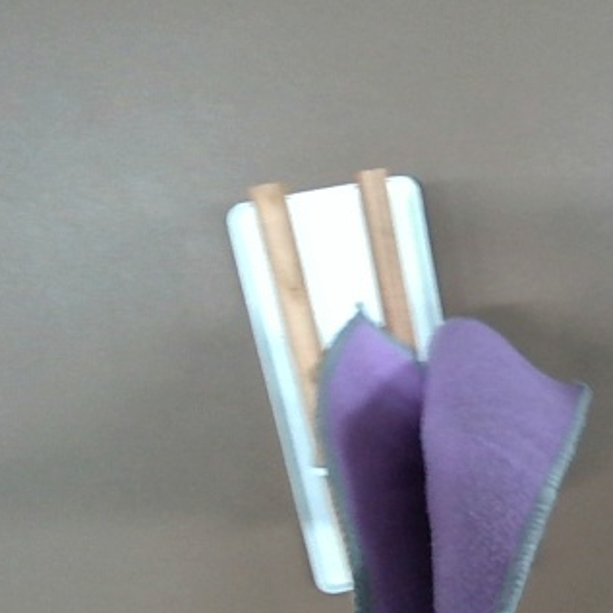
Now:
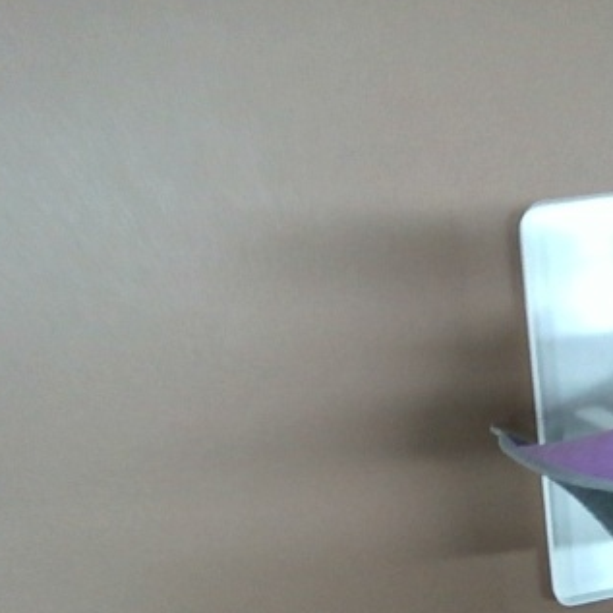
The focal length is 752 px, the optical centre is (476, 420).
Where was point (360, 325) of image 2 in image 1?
[76, 326]
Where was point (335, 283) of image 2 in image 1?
[44, 286]
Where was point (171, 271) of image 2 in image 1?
out of view
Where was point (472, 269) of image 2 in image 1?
[183, 265]
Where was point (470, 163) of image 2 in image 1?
[166, 160]
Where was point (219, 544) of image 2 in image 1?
out of view
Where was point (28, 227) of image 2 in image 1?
out of view
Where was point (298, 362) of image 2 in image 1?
[18, 365]
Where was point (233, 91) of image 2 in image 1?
out of view
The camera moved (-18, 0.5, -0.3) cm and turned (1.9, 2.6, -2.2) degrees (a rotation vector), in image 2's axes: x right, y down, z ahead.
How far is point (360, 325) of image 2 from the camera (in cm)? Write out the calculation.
Same point in image 1: (76, 326)
Lens distortion: small
Without the rotation = (76, 326) rotated by (-1.9, -2.6, 2.2) degrees = (36, 333)
Disparity in x = 36 - 360 = -324 px
Pixels from centre = 36 - 476 = -440 px
Depth = (focal length * move right - pixels from centre * move ahead) / disparity = (752 * (-18) - (-440) * (-0.3)) / (-324) = (-13536 - 132) / (-324) = -13668 / (-324) = 42.2 cm
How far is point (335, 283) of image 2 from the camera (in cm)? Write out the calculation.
Same point in image 1: (44, 286)
Lens distortion: small
Without the rotation = (44, 286) rotated by (-1.9, -2.6, 2.2) degrees = (5, 291)
Disparity in x = 5 - 335 = -330 px
Pixels from centre = 5 - 476 = -471 px
Depth = (focal length * move right - pixels from centre * move ahead) / disparity = (752 * (-18) - (-471) * (-0.3)) / (-330) = (-13536 - 141.3) / (-330) = -13677.3 / (-330) = 41.4 cm
